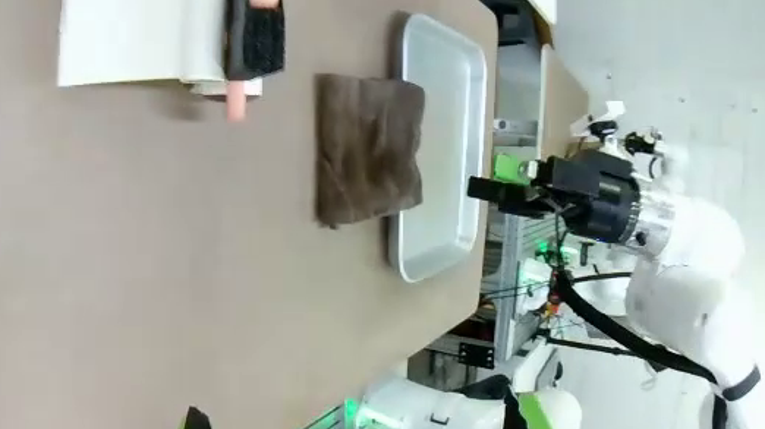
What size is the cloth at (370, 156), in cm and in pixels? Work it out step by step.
Real size ≈ 15.2 cm
Opposite edges: (370, 79), (370, 217)
Size in the image = 217 - 79 = 138 px
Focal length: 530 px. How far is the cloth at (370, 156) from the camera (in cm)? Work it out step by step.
Depth = focal length · real size / size in the image = 530 · 15.2 / 138 = 58.4 cm
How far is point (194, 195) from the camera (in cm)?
39.9
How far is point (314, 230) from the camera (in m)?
0.55
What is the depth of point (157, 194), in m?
0.37
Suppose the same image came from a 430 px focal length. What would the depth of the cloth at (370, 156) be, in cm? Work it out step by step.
Depth = focal length · real size / size in the image = 430 · 15.2 / 138 = 47.4 cm
